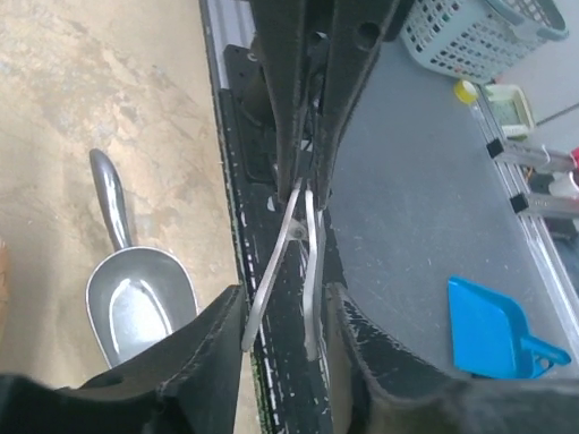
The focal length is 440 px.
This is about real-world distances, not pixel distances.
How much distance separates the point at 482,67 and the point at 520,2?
0.19 m

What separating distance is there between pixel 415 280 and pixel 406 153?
209 mm

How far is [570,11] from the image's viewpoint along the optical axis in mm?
2405

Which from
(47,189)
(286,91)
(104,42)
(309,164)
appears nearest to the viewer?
(286,91)

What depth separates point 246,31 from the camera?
0.60m

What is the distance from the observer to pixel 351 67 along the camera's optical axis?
0.483 feet

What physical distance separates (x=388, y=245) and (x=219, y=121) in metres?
0.25

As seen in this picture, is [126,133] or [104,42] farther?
[104,42]

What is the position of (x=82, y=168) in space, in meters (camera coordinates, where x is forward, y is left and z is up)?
(0.408, 0.188, 0.044)

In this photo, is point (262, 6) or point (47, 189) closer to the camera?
point (262, 6)

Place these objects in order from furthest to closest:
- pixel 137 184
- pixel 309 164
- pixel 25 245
pixel 137 184, pixel 25 245, pixel 309 164

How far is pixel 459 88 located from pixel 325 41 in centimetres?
76.3

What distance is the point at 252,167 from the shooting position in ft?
1.62

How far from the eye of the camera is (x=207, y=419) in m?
0.07

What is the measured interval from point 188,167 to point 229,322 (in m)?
0.38

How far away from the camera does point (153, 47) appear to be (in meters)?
0.52

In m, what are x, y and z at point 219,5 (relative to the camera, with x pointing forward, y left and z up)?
(0.591, 0.093, 0.283)

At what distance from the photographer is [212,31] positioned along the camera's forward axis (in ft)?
1.85

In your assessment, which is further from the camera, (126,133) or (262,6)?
(126,133)

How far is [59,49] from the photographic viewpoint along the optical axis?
454mm

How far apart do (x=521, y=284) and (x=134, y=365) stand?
2.267 ft

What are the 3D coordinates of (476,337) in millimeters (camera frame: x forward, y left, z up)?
(542, -236, -151)

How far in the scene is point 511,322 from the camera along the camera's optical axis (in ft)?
1.89
